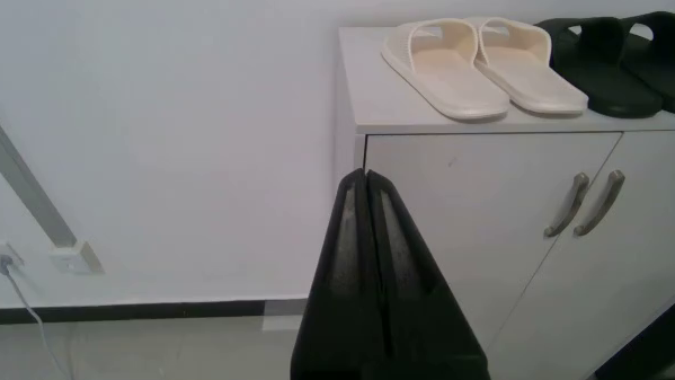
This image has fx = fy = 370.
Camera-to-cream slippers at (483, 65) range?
around 33.2 cm
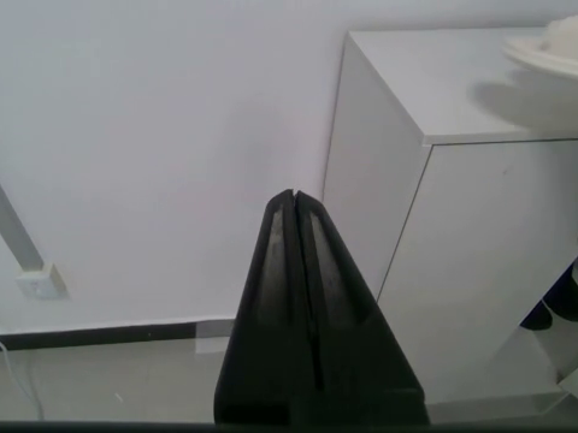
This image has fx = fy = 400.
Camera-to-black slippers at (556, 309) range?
around 62.9 cm
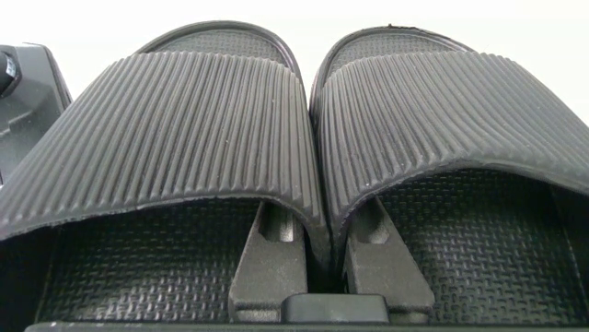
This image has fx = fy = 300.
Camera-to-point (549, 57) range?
around 29.0 cm
